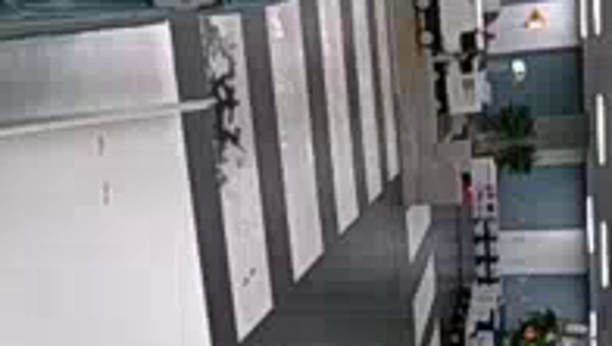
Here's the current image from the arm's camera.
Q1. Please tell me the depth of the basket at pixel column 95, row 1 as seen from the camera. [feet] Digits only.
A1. 0.8

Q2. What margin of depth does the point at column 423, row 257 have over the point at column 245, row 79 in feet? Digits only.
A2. 16.2

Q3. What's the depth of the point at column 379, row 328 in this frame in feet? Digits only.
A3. 17.2

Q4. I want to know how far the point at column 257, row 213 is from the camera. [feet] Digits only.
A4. 9.5

